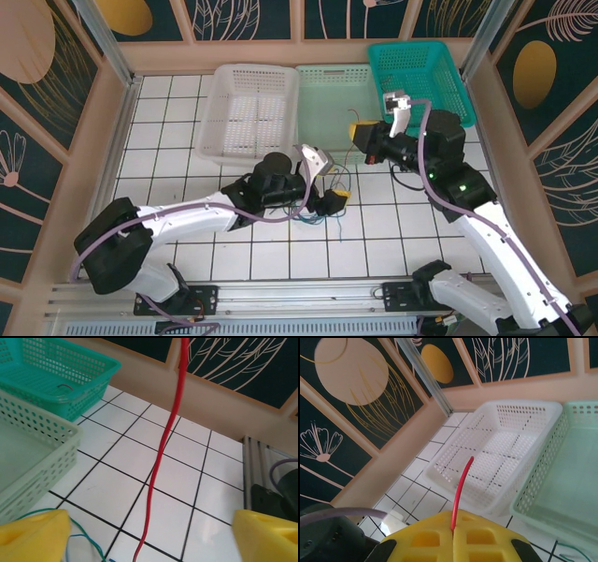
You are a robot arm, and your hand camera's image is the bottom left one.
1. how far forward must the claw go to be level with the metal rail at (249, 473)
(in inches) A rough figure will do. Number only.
12
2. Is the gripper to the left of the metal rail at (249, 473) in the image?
Yes.
